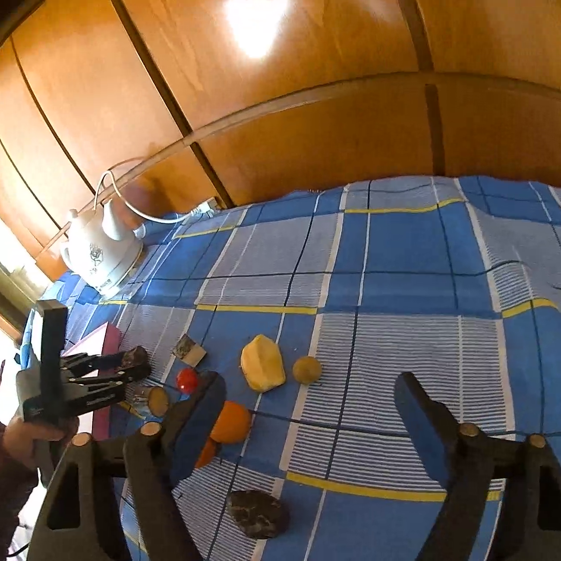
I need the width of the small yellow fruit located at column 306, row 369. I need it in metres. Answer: 0.024 m.
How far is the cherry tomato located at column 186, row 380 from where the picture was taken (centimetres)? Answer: 23.5 cm.
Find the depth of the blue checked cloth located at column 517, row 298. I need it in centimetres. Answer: 18.1 cm.
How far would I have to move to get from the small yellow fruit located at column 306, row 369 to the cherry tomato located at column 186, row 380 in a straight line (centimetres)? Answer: 12.5 cm.
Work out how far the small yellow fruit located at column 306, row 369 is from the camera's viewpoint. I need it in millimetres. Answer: 210 mm.
